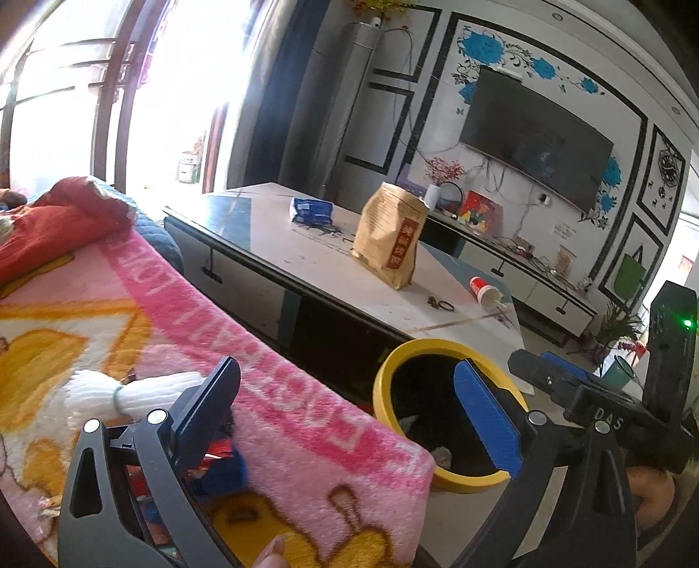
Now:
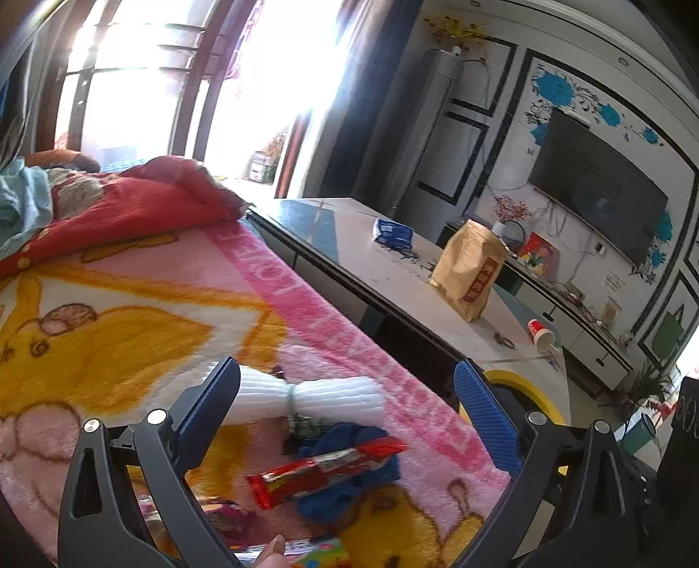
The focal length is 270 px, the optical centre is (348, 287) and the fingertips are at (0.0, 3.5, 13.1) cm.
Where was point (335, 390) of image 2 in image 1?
[150, 389]
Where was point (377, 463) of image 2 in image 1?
[199, 470]
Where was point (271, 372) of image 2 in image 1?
[125, 375]
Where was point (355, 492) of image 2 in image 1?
[202, 500]
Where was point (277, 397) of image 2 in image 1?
[105, 399]
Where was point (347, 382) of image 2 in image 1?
[169, 379]
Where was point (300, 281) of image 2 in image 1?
[175, 277]
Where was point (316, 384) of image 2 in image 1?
[140, 384]
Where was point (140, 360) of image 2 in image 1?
[35, 379]
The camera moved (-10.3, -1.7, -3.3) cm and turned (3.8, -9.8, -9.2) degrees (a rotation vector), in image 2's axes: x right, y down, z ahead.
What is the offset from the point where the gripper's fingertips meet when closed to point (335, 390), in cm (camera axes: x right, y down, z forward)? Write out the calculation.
Same point in image 1: (150, 389)
Lens distortion: too large to triangulate
Depth by eye ≈ 18.1 cm
Right of the camera ≈ -0.9 cm
Down from the camera ≈ 7.3 cm
From the fingertips = (right, down, depth) − fingertips = (-0.9, 7.3, 18.1) − (0.0, 3.5, 13.1) = (-0.9, 3.8, 5.0) cm
Between the fingers? no
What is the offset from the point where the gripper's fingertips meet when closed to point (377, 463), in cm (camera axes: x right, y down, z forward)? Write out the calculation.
Same point in image 1: (199, 470)
Lens distortion: too large to triangulate
Depth by eye ≈ 14.8 cm
Right of the camera ≈ 1.9 cm
Down from the camera ≈ 11.5 cm
From the fingertips = (right, down, depth) − fingertips = (1.9, 11.5, 14.8) − (0.0, 3.5, 13.1) = (1.9, 8.0, 1.7) cm
Between the fingers? no
